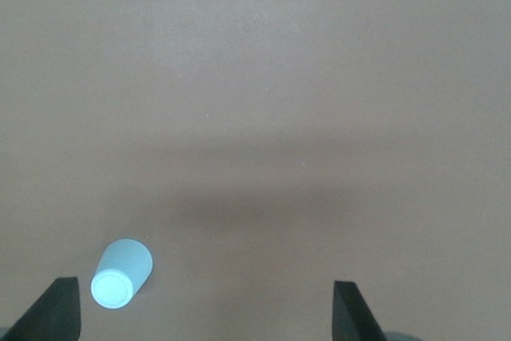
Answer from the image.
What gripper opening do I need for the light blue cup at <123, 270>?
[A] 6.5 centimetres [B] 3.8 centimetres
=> A
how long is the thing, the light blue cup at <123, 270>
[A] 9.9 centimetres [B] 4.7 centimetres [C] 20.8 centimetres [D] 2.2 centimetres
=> A
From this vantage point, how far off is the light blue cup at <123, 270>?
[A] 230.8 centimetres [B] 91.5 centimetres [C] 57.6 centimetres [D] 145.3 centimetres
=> C
